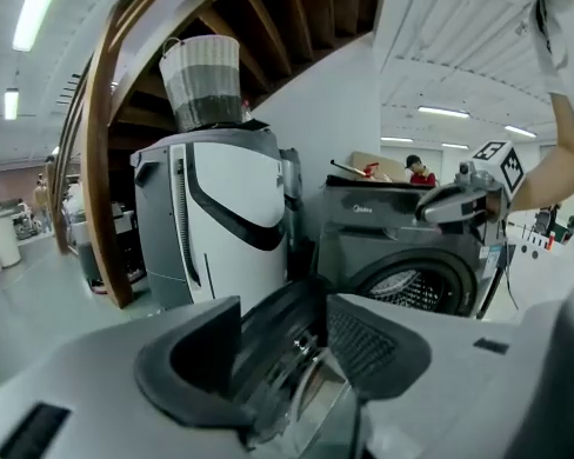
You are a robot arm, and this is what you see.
Seen from the camera, of the washing machine at pixel (420, 268) and the point at (249, 68) the further one is the point at (249, 68).
The nearer to the camera, of the point at (265, 167) and the point at (296, 220), is the point at (265, 167).
As for the point at (427, 81) and the point at (226, 237), the farther away is the point at (427, 81).
The point at (249, 68) lies at a distance from the washing machine at pixel (420, 268) of about 167.5 cm.
Of the point at (285, 194) and the point at (218, 261), the one nearer the lens is the point at (218, 261).
The distance separating the point at (427, 81) and the point at (218, 261) is roughly 393.5 cm.
